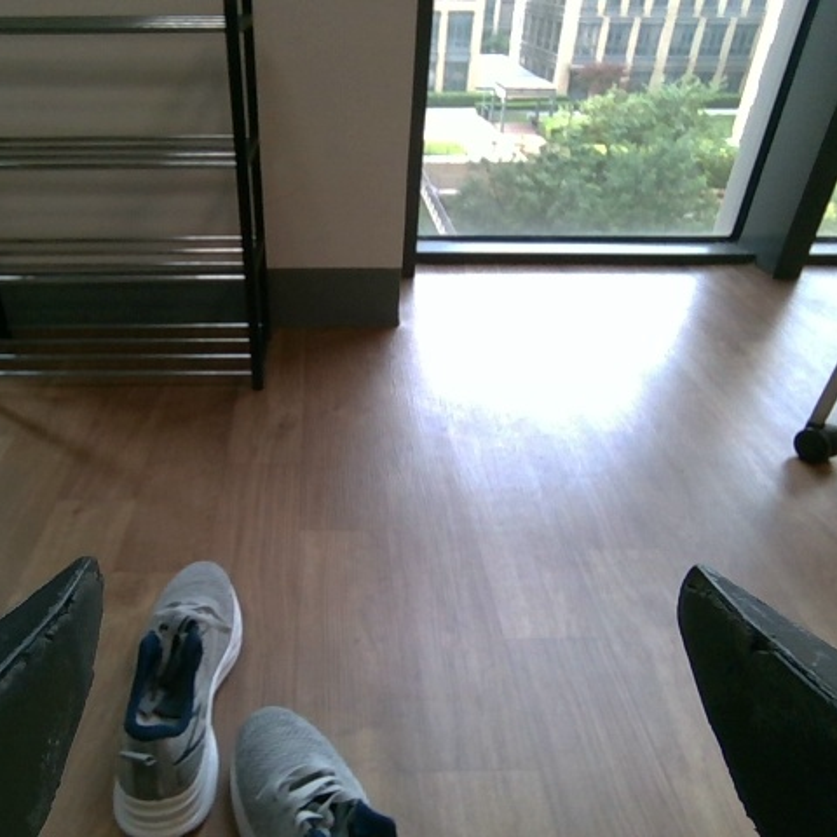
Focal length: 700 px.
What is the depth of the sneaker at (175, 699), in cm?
57.9
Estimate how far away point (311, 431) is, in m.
1.031
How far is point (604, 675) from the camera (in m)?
0.681
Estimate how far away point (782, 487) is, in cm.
92.7
